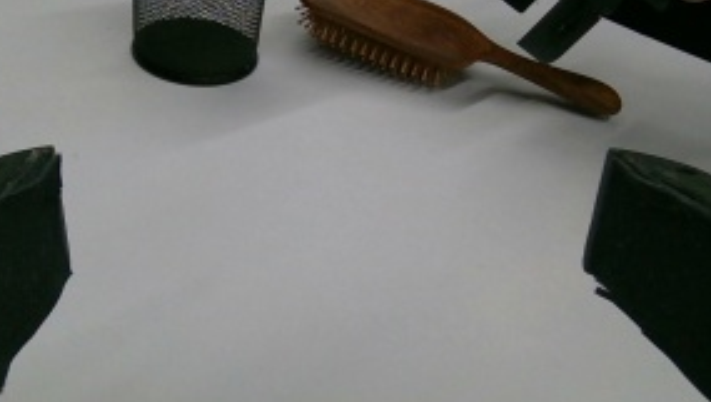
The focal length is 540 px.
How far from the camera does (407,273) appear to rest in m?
0.251

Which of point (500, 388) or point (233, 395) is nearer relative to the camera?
point (233, 395)

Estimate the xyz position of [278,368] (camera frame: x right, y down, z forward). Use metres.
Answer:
(-0.029, 0.061, 0.199)

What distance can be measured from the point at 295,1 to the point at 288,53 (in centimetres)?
9.9

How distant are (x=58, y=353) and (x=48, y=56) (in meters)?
0.208

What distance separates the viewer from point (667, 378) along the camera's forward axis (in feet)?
0.805

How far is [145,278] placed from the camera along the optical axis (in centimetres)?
21.1

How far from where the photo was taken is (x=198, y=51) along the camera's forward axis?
0.307 metres

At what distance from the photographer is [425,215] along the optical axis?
28.4 centimetres

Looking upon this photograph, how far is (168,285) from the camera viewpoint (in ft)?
0.694

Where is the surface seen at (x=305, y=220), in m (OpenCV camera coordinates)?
(-0.024, 0.009, 0.259)

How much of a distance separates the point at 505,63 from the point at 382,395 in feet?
0.875

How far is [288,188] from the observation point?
0.274 meters

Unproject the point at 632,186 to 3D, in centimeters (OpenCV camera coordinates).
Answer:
(4.2, -0.2, 8.8)

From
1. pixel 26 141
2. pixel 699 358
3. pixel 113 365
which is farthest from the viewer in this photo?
pixel 26 141

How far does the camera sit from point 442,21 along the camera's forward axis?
14.79 inches

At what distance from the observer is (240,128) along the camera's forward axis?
30.0 centimetres

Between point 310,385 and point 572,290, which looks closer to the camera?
point 310,385

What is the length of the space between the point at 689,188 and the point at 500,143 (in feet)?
0.916

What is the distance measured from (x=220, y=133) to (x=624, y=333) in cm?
21.7

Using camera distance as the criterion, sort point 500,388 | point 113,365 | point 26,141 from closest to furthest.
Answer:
point 113,365, point 500,388, point 26,141

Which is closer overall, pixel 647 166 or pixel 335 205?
pixel 647 166

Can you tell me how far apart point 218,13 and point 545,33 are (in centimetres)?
18.9
